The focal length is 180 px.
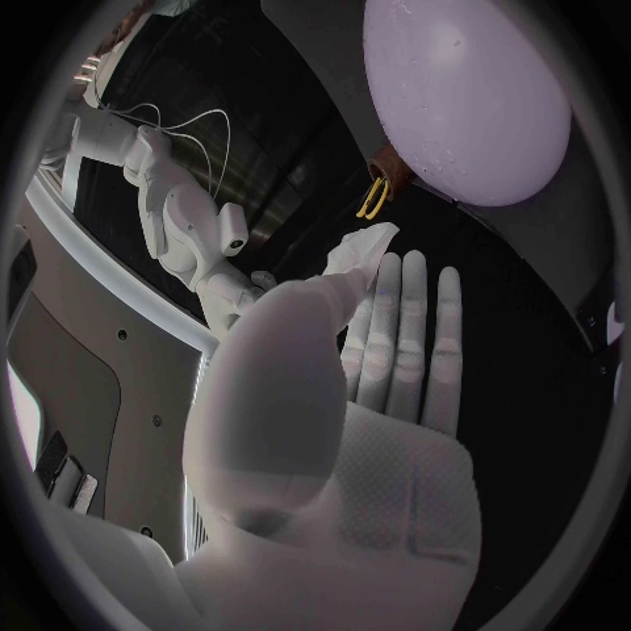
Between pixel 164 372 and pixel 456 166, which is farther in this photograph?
pixel 164 372

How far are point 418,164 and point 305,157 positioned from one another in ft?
3.641

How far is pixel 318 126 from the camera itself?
81.6 cm

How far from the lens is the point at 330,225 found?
40.84 inches

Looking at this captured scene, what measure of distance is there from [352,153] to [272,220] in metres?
0.649

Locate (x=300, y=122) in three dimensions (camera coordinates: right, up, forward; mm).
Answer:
(-97, 903, 795)

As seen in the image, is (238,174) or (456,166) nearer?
(456,166)

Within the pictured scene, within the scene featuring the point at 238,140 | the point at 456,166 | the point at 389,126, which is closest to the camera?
the point at 456,166

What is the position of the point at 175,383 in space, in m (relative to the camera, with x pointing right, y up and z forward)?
(-1.075, -0.401, 1.063)

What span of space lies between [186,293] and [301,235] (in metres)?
1.048

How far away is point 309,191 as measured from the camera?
108.2 centimetres

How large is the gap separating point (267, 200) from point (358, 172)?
2.017ft

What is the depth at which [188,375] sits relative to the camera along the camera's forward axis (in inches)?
46.35

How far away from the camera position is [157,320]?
107.6 cm

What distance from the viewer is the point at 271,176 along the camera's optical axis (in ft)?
3.228

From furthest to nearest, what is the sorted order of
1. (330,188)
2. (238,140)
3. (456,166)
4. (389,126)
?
(330,188)
(238,140)
(389,126)
(456,166)

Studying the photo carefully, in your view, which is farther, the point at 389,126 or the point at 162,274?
the point at 162,274

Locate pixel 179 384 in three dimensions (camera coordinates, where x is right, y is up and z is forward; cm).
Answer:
(-105.6, -41.3, 108.6)

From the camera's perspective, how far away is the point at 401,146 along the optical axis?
3.95 inches

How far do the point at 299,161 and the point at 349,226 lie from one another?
0.477 meters

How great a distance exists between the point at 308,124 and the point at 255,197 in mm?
503

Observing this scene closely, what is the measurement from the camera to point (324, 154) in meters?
0.935

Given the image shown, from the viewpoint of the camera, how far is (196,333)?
135.4 centimetres
